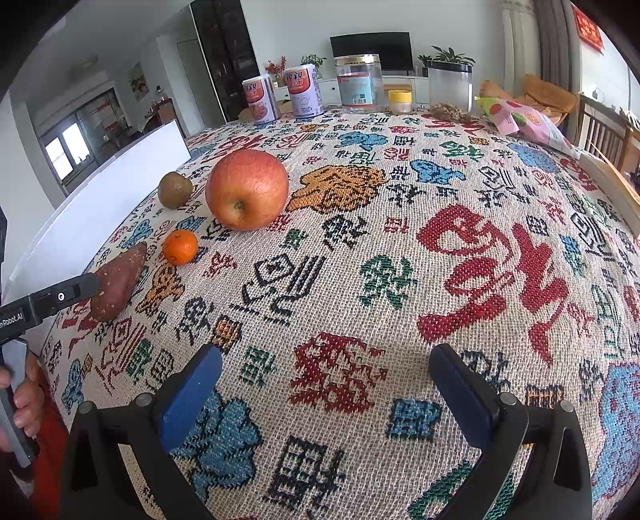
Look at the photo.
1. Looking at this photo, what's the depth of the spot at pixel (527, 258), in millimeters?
Estimated at 132 millimeters.
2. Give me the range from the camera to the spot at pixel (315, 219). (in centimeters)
I'd estimate 19.6 centimeters.
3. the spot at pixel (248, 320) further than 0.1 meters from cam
Yes.
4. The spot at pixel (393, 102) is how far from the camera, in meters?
The spot at pixel (393, 102) sits about 0.368 meters away.
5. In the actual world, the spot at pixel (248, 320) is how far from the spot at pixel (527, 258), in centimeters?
~19.6 centimeters
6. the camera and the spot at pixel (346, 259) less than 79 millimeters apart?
No.
